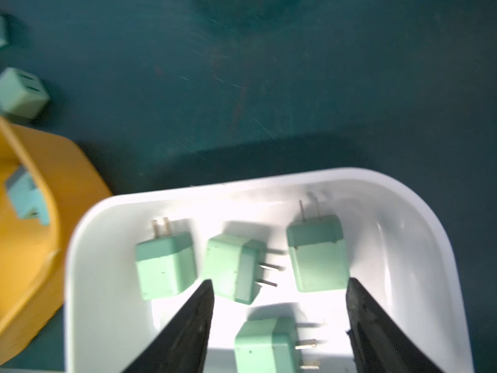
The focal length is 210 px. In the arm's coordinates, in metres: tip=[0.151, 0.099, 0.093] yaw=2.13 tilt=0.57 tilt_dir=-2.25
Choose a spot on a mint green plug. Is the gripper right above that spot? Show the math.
Mint green plug: pixel (316, 236)
Spot straight below the gripper: (293, 257)
Gap right in the picture ≈ 0.017 m
Gap up in the picture ≈ 0.015 m
Picture right, in the arm's axes = (cos(yaw), sin(yaw)) = (cos(2.13), sin(2.13)) = (-0.531, 0.848)
Picture up, in the arm's axes = (-sin(yaw), cos(yaw)) = (-0.848, -0.531)
Move = gap right * picture right + gap up * picture up = 0.017 * (-0.531, 0.848) + 0.015 * (-0.848, -0.531) = (-0.022, 0.006) m
Goal = tip + move = (0.151, 0.099) + (-0.022, 0.006) = (0.129, 0.105) m
Length of the move = sqrt((-0.022)^2 + 0.006^2) = 0.023 m
Lined up (within 0.02 m)? 0.023 >= 0.02, so no
